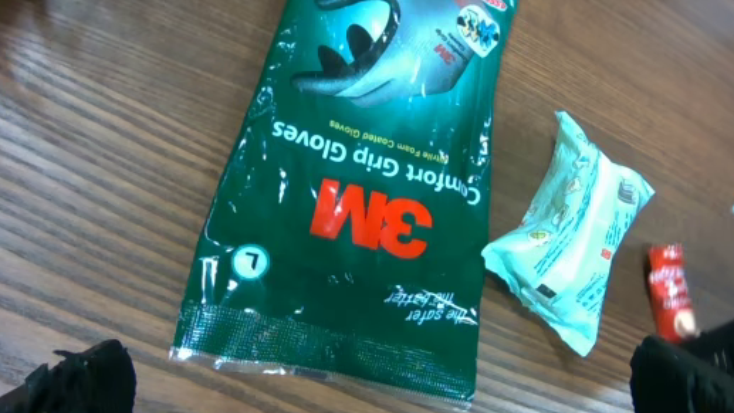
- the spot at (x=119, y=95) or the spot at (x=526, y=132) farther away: the spot at (x=526, y=132)
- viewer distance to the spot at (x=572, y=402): 256 millimetres
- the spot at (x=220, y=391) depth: 201 millimetres
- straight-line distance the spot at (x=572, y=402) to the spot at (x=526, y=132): 164 millimetres
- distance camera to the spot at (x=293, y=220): 215 millimetres
